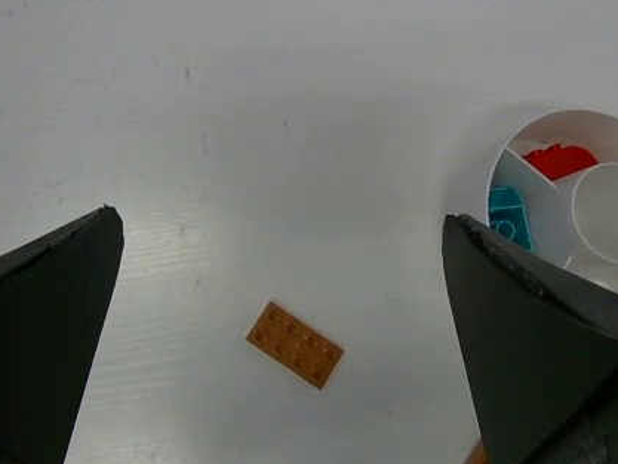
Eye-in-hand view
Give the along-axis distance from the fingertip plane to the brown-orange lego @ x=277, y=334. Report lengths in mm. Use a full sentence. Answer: The forward offset of the brown-orange lego @ x=277, y=334 from the gripper's fingertips along the approach axis is 80 mm.
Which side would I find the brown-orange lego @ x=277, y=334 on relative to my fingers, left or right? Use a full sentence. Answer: Horizontally, the brown-orange lego @ x=277, y=334 is offset from the gripper to the left.
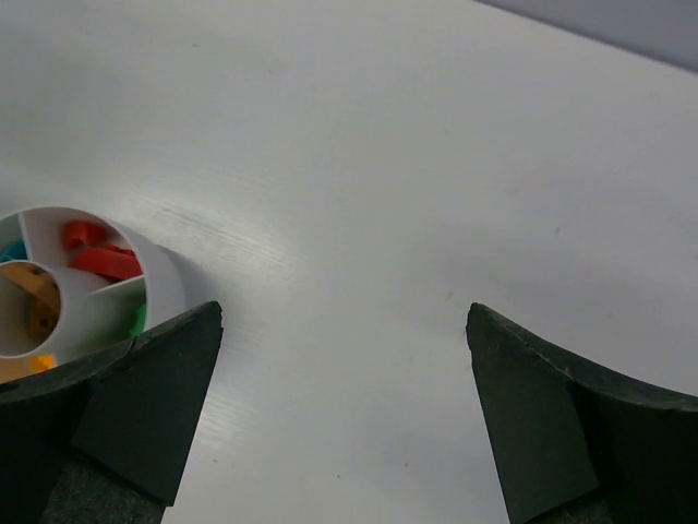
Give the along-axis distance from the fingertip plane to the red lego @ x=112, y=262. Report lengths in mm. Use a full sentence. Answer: The forward offset of the red lego @ x=112, y=262 from the gripper's fingertips along the approach axis is 126 mm.
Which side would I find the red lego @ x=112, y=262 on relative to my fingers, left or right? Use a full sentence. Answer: Horizontally, the red lego @ x=112, y=262 is offset from the gripper to the left.
